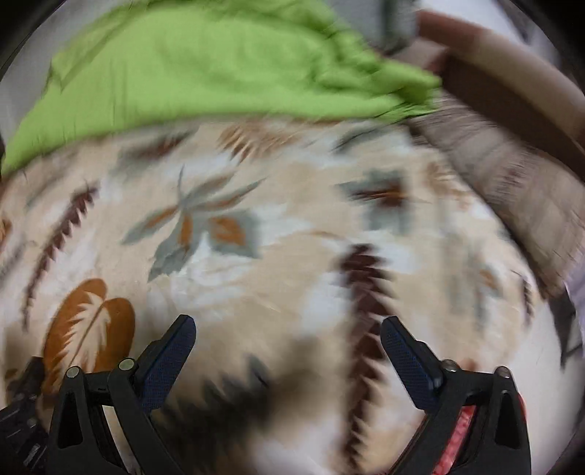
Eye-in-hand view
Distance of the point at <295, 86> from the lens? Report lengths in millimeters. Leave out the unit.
403

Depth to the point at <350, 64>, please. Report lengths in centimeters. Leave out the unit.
39.6

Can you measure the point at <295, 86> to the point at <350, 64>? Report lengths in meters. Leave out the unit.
0.168

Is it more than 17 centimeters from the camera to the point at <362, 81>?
Yes.

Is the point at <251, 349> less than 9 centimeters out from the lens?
No.

